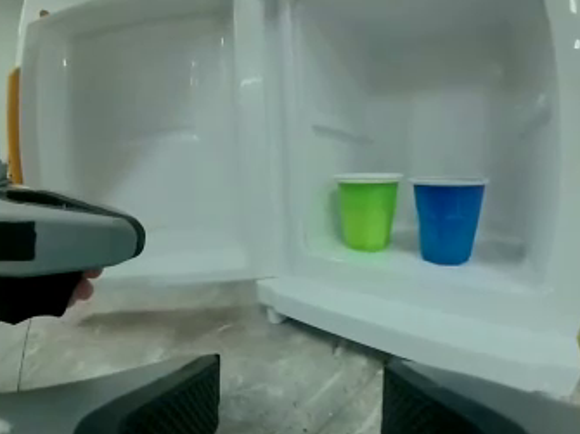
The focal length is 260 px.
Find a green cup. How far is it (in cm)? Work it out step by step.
Position in the image: (367, 215)
Opposite edges: (338, 213), (393, 213)
Apparent size = 393 - 338 = 55 px
True size ≈ 5.9 cm
Distance from the camera = focal length × true size / apparent size = 260 × 5.9 / 55 = 27.9 cm
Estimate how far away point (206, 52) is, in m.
0.257
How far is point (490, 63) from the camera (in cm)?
24.2
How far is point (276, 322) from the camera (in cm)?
28.6
